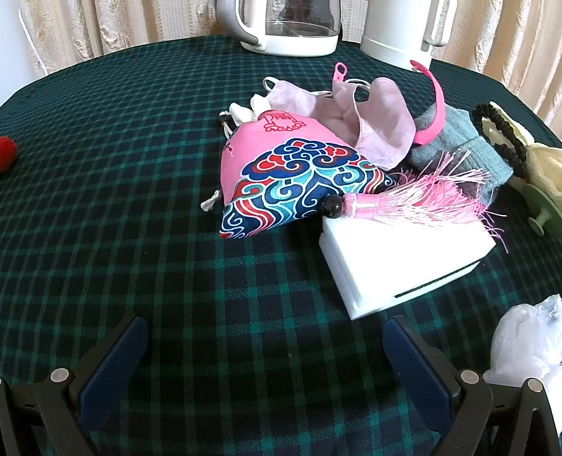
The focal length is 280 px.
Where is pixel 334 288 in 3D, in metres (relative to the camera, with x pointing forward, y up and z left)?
(0.127, -0.028, -0.025)

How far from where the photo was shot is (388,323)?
0.343ft

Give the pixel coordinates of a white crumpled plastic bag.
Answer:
(534, 345)

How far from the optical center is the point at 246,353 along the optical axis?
0.346 ft

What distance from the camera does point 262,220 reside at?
11.1cm

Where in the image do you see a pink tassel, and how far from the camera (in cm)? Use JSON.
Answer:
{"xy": [412, 201], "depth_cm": 11.6}

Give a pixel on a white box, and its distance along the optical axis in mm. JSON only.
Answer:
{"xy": [399, 259], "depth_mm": 107}

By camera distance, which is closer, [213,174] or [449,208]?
[449,208]

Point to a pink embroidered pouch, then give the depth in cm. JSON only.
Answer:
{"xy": [291, 174], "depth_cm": 11.2}

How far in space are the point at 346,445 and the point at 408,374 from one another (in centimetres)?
3.8

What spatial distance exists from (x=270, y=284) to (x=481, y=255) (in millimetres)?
108

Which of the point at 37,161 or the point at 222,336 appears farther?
the point at 37,161

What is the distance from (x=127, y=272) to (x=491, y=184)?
0.217 meters

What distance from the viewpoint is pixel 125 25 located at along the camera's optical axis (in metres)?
0.416

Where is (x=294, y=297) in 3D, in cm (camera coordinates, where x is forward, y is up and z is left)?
(12.3, -3.1, -0.6)

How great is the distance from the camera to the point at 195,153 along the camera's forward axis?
0.598 feet

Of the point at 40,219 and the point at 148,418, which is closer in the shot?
the point at 148,418

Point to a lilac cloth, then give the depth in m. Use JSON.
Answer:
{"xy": [358, 120], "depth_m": 0.156}

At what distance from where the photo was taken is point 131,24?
428 millimetres

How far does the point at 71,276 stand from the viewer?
11.8 cm

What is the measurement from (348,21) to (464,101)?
0.382 m

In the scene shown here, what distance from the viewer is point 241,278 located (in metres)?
0.127
